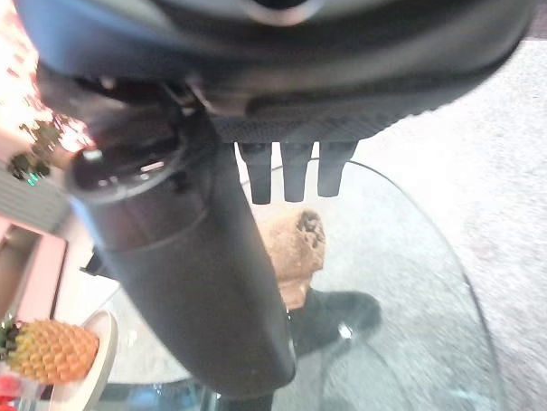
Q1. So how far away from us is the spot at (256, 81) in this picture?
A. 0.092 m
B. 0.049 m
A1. B. 0.049 m

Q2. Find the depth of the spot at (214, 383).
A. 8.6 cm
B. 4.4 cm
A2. A. 8.6 cm

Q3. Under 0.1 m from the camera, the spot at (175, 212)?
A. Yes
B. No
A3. A. Yes

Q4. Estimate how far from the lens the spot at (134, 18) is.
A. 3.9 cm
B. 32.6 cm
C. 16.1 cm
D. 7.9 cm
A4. A. 3.9 cm

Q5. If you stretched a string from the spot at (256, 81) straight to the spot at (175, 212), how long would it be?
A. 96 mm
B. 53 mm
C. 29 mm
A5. C. 29 mm

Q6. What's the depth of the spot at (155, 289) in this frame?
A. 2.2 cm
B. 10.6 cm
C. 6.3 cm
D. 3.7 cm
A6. C. 6.3 cm

